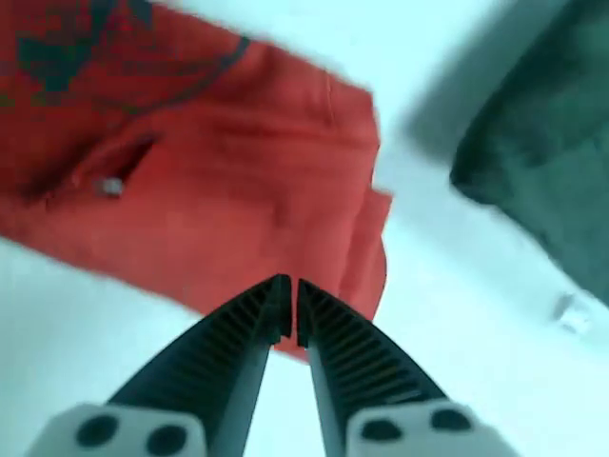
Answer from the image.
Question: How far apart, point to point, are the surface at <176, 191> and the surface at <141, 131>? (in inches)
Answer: 1.1 in

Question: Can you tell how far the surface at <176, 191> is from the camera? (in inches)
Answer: 7.2 in

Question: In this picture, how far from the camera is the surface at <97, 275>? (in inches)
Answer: 7.6 in

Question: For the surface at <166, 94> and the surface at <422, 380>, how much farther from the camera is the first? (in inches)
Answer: 3.7 in

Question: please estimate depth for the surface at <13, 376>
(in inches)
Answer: 7.8 in

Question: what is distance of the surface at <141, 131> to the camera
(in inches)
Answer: 7.1 in

